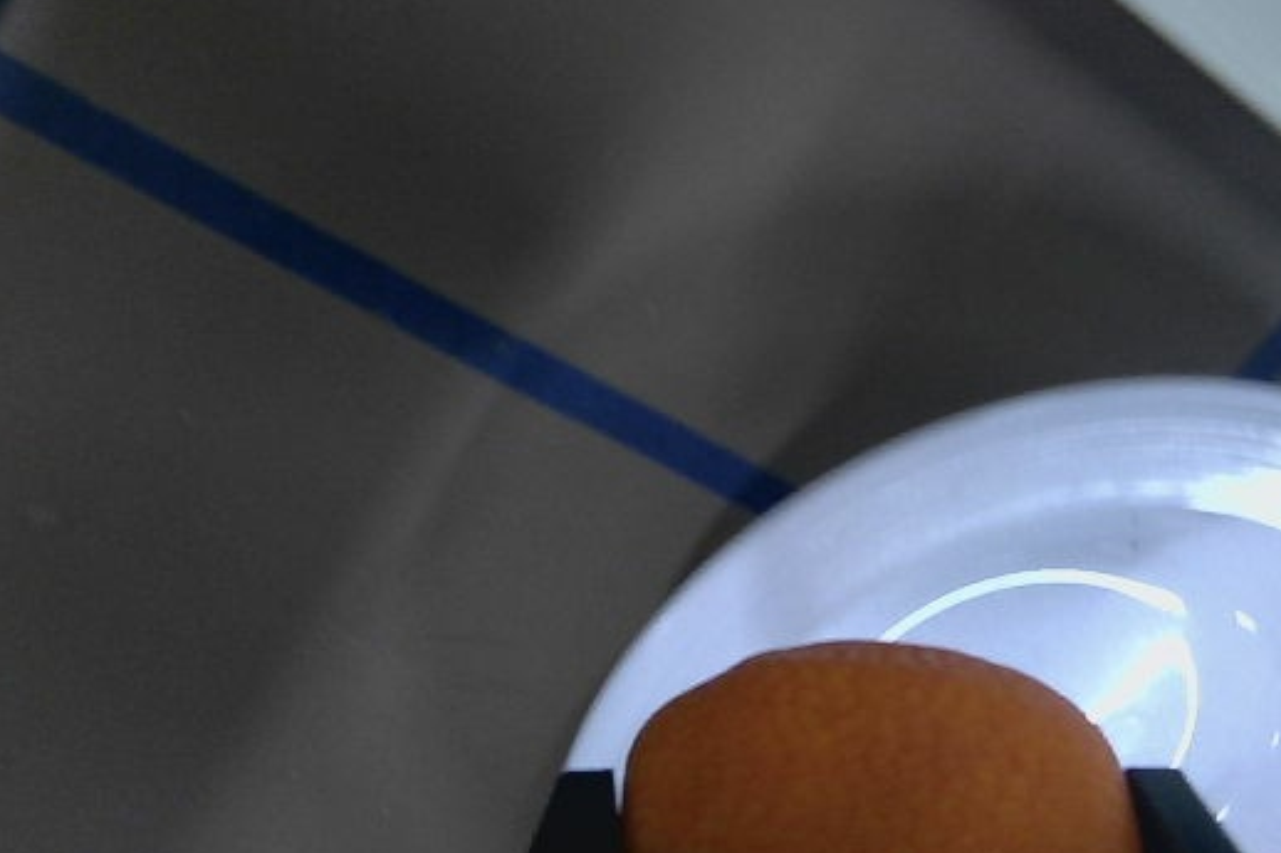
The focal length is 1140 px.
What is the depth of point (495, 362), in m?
0.208
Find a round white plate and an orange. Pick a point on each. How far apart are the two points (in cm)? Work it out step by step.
Round white plate: at (1252, 579), depth ≈ 25.0 cm
Orange: at (869, 822), depth ≈ 12.8 cm
Offset across the image ≈ 9.4 cm
Depth offset = 25.0 - 12.8 = 12.2 cm
Straight-line distance = √(offset across the image² + depth offset²) = √(9.4² + 12.2²) = 15.4 cm
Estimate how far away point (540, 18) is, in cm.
18.5
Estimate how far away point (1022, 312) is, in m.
0.221
